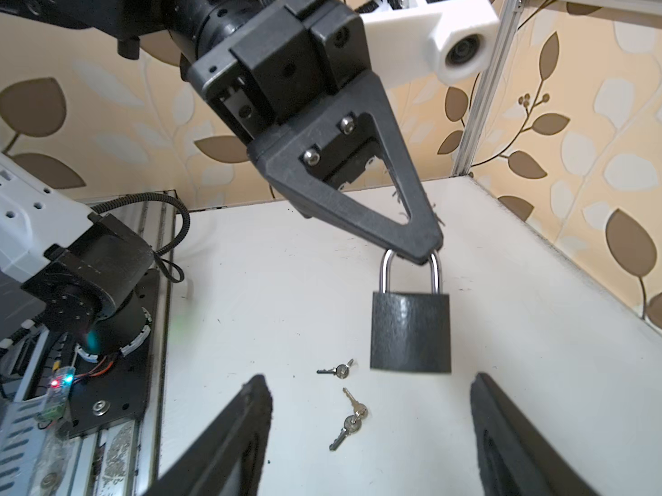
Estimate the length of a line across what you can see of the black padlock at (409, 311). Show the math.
Real size ≈ 3.1 cm
Edge pixels: (371, 310), (450, 313)
Size in the image = sqrt((450 - 371)^2 + (313 - 310)^2) = 79 px
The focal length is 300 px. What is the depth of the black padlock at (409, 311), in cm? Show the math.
Distance from the camera = focal length * real size / size in the image = 300 * 3.1 / 79 = 11.8 cm
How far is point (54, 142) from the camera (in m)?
0.497
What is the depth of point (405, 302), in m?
0.120
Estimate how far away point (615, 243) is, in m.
0.574
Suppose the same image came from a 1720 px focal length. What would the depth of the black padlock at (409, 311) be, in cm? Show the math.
Distance from the camera = focal length * real size / size in the image = 1720 * 3.1 / 79 = 67.5 cm
